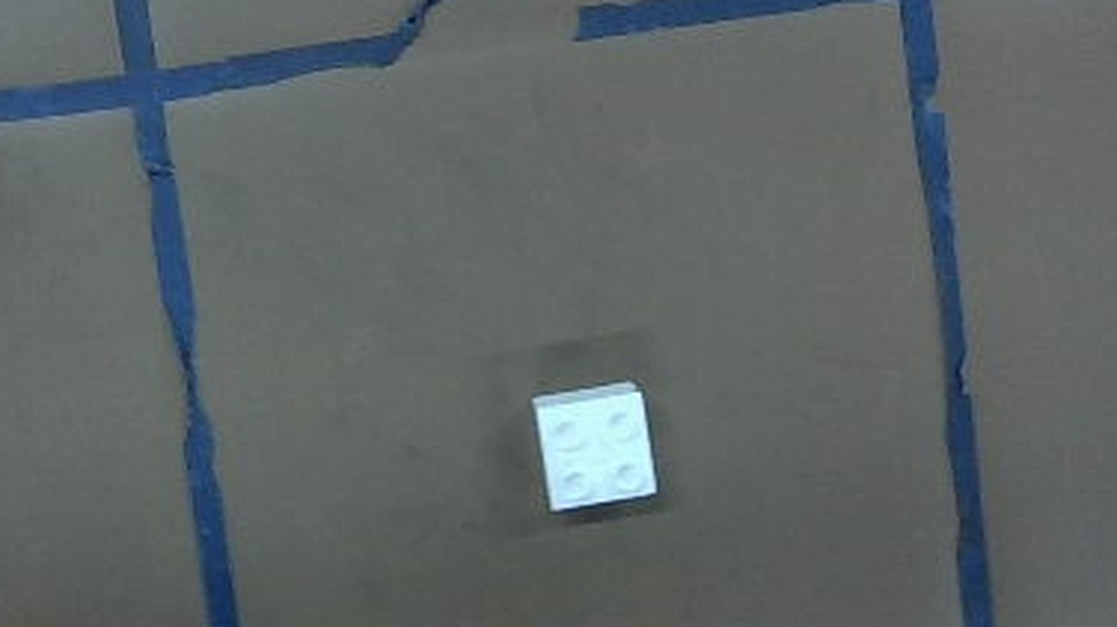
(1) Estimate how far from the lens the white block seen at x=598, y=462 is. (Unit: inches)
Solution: Around 16.2 in.
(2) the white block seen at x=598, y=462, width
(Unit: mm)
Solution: Around 32 mm.
